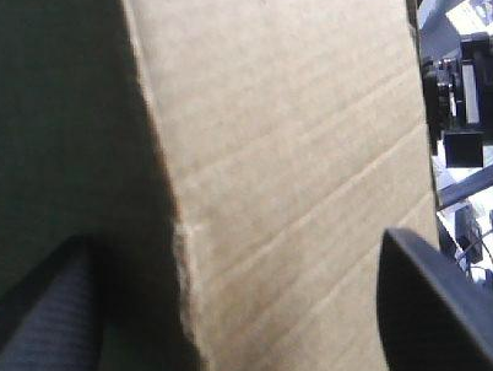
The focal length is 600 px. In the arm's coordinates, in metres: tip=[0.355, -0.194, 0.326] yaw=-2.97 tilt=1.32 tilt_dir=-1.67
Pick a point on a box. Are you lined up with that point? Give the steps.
Box: at (265, 36)
Where the gripper would land if lowered vertically: (243, 275)
Error right in the image ≈ -0.019 m, after correcting for the viewing angle (in raw pixels, the point is right of the landing spot)
Error up in the image ≈ 0.037 m
Image right, in the arm's axes = (cos(yaw), sin(yaw)) = (cos(-2.97), sin(-2.97)) = (-0.985, -0.171)
Image up, in the arm's axes = (-sin(yaw), cos(yaw)) = (0.171, -0.985)
Move = error right × image right + error up × image up = -0.019 × (-0.985, -0.171) + 0.037 × (0.171, -0.985) = (0.025, -0.033) m
Goal = tip + move = (0.355, -0.194) + (0.025, -0.033) = (0.380, -0.227) m
Distance to move = √(0.025² + (-0.033)²) = 0.041 m
Lined up (within 0.02 m)? 0.041 ≥ 0.02, so no
